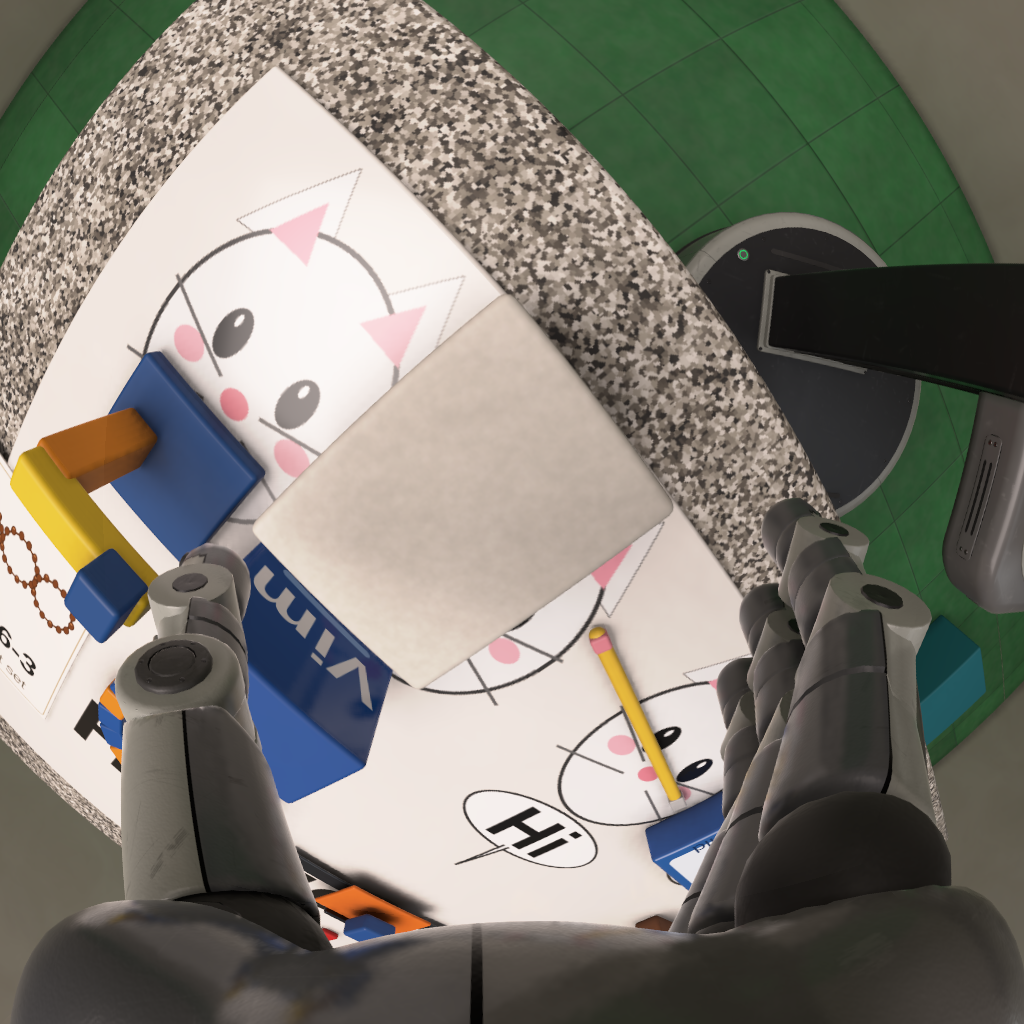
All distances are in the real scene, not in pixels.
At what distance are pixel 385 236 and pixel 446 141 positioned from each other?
0.08 m

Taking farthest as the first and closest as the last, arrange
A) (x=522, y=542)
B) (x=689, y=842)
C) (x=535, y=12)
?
1. (x=535, y=12)
2. (x=689, y=842)
3. (x=522, y=542)

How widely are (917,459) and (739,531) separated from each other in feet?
3.95

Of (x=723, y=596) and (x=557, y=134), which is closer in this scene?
(x=557, y=134)

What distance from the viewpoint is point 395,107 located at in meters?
0.27

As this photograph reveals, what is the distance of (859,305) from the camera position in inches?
20.11

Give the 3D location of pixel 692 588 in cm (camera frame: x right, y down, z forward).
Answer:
(13.9, 5.9, 38.3)

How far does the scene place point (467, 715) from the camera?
1.389 ft

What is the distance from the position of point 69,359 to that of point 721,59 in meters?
1.31

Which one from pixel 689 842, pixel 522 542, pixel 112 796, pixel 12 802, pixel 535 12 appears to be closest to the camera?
pixel 522 542

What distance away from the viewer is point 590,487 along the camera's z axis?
0.713 feet

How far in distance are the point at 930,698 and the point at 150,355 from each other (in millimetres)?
1875

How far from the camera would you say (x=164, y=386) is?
302mm

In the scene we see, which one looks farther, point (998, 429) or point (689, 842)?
point (689, 842)

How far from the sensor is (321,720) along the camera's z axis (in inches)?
10.24

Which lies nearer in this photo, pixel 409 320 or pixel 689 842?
pixel 409 320

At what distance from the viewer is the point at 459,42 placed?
25.0 centimetres

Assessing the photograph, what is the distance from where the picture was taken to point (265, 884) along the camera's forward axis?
0.173ft

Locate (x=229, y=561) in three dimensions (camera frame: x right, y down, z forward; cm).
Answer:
(-8.7, 1.5, 14.4)

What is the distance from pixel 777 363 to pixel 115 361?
91.2cm

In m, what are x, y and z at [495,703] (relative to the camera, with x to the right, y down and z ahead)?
(-0.014, 0.161, 0.419)

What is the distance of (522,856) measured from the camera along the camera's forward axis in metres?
0.51

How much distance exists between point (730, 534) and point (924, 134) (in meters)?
1.44
